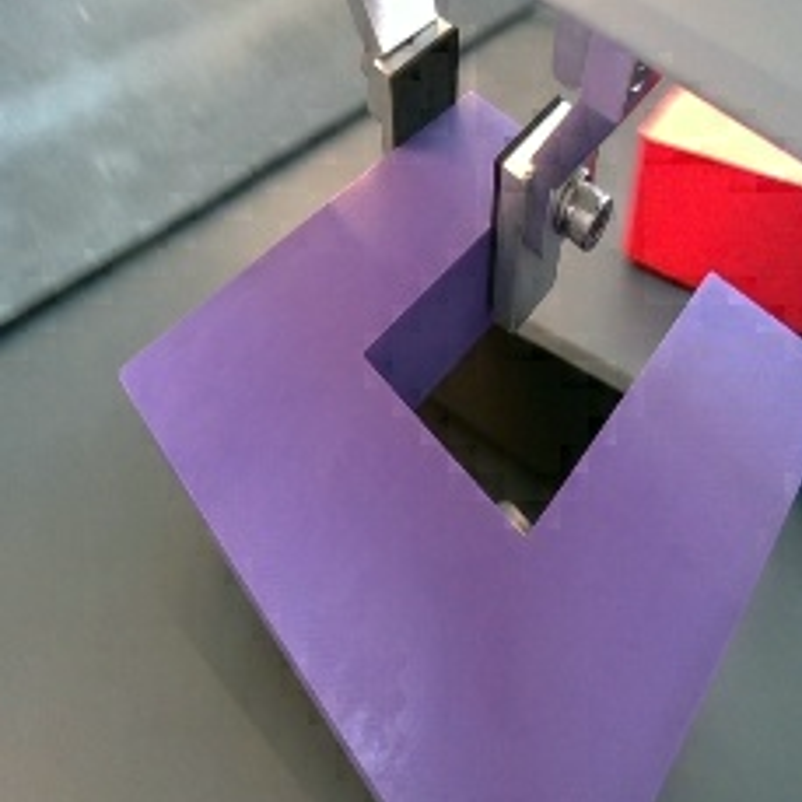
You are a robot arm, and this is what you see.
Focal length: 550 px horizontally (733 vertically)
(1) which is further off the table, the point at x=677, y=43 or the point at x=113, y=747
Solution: The point at x=677, y=43 is higher.
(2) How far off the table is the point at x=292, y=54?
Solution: Its height is 3.8 cm.
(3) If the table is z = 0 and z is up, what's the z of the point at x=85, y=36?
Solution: Its height is 7.1 cm.
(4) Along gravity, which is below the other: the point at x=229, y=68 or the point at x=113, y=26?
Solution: The point at x=229, y=68 is lower.
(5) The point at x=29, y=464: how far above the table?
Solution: It's 0.0 cm up.
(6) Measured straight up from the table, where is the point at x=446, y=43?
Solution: It's 11.4 cm up.
